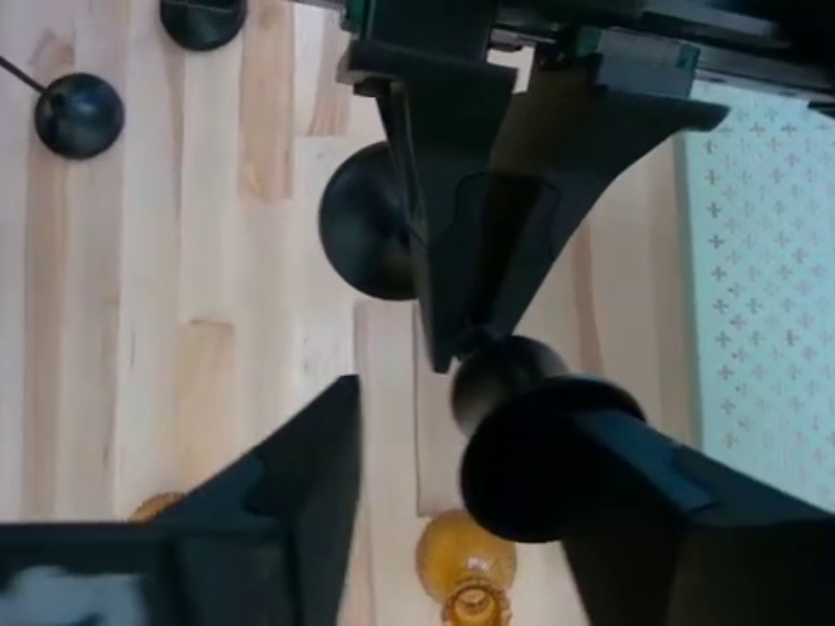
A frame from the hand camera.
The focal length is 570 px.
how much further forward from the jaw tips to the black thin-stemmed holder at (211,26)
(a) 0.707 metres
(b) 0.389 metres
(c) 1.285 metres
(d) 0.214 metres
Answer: b
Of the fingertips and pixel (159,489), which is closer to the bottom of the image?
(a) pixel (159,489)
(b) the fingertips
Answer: a
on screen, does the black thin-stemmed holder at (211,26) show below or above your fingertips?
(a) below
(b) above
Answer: b
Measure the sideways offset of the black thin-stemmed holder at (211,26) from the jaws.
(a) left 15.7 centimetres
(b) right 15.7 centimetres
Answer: a
